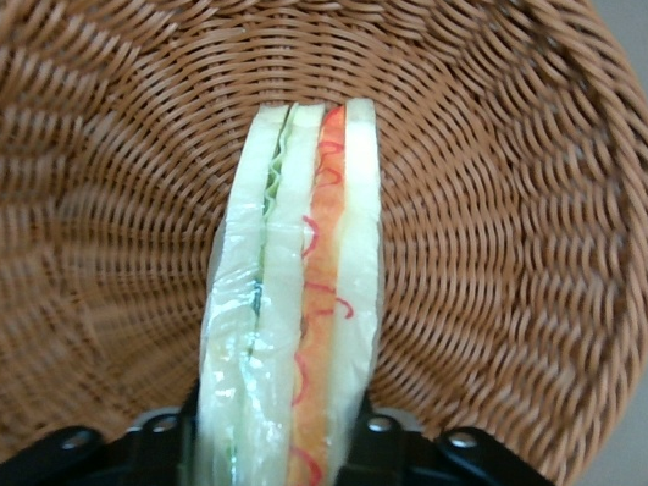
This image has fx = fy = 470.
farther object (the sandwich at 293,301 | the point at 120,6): the point at 120,6
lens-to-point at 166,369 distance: 233 mm
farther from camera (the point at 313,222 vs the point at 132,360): the point at 132,360
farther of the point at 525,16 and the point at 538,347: the point at 538,347
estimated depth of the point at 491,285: 226 mm
